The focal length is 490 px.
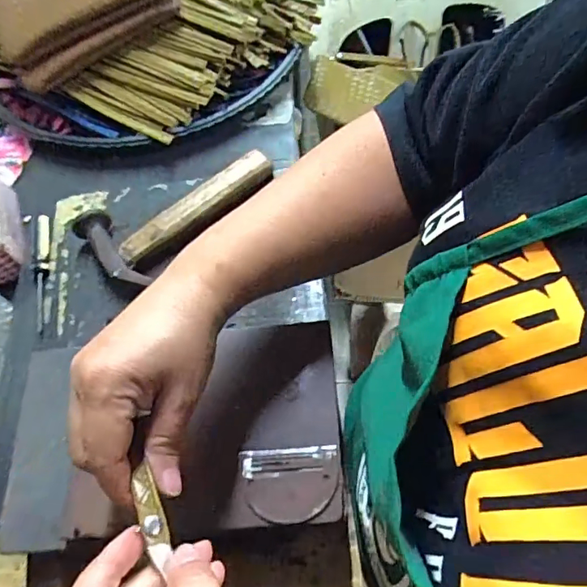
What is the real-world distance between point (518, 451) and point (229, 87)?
540mm

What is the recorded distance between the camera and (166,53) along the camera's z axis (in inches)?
22.49

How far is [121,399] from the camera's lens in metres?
0.224

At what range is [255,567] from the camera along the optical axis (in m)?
0.362

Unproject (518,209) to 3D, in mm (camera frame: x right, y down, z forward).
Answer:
(97, -36, 209)

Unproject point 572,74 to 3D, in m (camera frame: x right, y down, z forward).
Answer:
(0.116, -0.091, 0.202)

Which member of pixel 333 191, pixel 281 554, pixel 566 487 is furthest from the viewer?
pixel 281 554

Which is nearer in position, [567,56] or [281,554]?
[567,56]

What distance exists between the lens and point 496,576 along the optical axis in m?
0.184

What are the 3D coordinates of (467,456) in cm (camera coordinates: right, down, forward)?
(7.6, 7.1, 21.4)

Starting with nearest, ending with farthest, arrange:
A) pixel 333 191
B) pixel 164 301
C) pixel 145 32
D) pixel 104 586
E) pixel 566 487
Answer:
pixel 566 487 < pixel 104 586 < pixel 164 301 < pixel 333 191 < pixel 145 32

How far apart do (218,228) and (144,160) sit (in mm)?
339

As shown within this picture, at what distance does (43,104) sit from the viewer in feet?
1.988

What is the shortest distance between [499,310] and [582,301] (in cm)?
3.1

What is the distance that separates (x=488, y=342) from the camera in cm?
20.3

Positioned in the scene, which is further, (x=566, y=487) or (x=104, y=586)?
(x=104, y=586)

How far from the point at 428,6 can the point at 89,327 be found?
70.7 cm

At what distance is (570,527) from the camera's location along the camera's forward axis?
0.173 metres

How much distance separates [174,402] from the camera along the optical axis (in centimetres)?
24.1

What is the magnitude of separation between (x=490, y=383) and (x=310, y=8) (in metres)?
0.574

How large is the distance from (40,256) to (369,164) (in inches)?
14.24

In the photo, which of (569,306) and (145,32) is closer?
(569,306)

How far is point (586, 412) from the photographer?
0.173 metres
